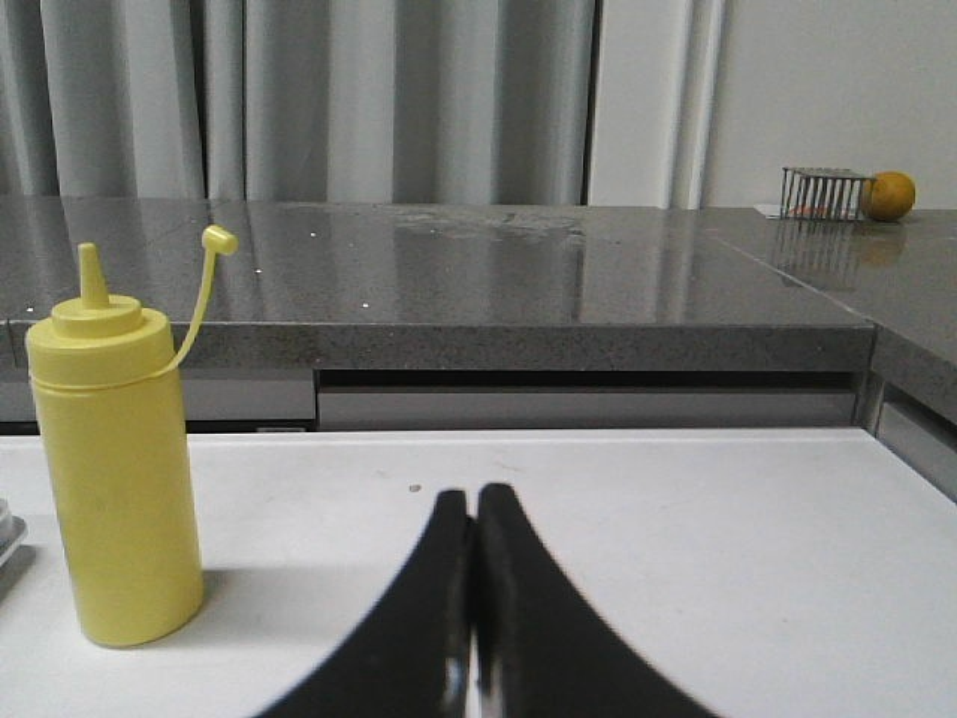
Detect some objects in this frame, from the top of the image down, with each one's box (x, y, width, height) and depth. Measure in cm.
- silver metal object: [781, 168, 92, 53]; 114.9 cm
- orange fruit: [860, 171, 55, 50]; 110.3 cm
- yellow squeeze bottle: [25, 226, 213, 420]; 32.6 cm

